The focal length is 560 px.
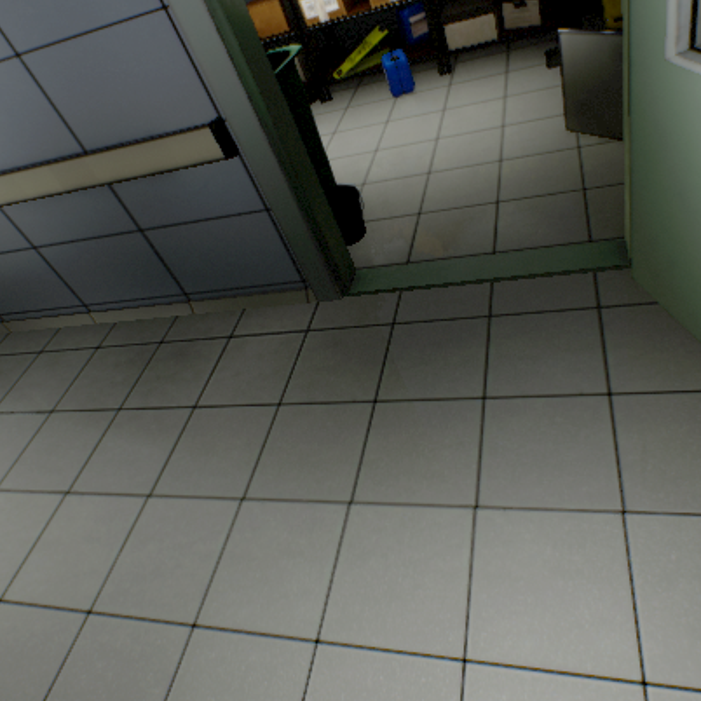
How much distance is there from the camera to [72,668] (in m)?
2.21

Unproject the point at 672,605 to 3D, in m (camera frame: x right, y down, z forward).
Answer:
(0.96, 0.75, 1.66)

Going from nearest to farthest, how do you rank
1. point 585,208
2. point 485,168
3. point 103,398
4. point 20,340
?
point 585,208 → point 103,398 → point 485,168 → point 20,340

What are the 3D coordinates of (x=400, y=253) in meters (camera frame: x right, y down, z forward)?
(0.31, -0.59, 3.31)

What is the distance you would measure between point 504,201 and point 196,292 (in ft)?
6.47

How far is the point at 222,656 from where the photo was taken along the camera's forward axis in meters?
2.04

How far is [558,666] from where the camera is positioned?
1668 mm

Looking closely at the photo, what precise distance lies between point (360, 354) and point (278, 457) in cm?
65

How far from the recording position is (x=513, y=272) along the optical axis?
282 centimetres

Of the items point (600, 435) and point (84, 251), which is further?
point (84, 251)

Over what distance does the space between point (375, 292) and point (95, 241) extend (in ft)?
5.52

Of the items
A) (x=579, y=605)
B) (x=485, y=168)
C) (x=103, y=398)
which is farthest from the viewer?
(x=485, y=168)

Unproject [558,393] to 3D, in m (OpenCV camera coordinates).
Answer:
(0.87, 0.17, 2.28)

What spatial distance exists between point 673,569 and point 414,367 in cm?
130

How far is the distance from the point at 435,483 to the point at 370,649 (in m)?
0.61

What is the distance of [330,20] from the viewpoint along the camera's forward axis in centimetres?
487

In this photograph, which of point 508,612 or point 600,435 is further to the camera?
point 600,435

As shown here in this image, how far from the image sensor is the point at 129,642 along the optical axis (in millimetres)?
2202

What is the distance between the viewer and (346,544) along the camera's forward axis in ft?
7.09

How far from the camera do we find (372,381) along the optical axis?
268cm

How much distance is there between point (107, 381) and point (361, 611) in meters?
2.17

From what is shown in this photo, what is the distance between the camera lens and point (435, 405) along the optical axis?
2456 mm

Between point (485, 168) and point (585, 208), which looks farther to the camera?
point (485, 168)
